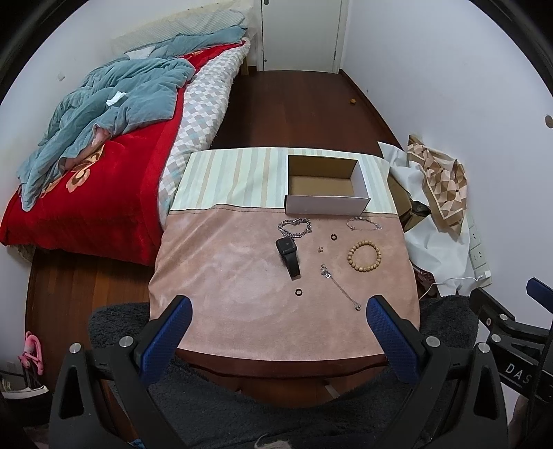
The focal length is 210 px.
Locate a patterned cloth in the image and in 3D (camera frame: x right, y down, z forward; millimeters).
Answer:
[439,186], at (728, -216, 739)

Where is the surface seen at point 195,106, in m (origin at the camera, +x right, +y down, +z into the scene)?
(-0.313, -0.484, 0.655)

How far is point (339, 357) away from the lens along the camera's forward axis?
0.334m

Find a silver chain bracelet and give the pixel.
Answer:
(295, 227)

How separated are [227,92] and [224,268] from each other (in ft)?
2.756

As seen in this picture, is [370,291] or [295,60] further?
[295,60]

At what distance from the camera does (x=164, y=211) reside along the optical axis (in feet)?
1.563

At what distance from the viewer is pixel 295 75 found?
1.780m

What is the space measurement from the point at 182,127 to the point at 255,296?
0.585 m

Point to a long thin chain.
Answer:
(340, 286)

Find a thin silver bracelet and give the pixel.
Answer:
(363, 224)

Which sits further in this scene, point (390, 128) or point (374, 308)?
point (390, 128)

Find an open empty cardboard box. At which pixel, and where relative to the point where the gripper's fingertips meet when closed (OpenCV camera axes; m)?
[325,188], offset (0.116, -0.148, 0.375)

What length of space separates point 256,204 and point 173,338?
1.368 feet

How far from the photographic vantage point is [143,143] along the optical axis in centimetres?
51.9

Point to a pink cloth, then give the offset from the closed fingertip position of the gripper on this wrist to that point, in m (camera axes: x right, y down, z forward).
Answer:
(224, 276), offset (-0.105, 0.048, 0.275)

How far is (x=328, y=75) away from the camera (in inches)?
71.87

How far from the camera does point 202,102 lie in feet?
2.223

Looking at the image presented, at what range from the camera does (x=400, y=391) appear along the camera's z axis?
242 mm

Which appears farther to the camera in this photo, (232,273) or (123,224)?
(123,224)

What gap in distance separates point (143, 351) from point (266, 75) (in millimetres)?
2428

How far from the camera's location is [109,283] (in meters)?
0.810

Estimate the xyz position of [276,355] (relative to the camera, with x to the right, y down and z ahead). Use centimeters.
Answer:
(-0.4, 21.9, 33.8)
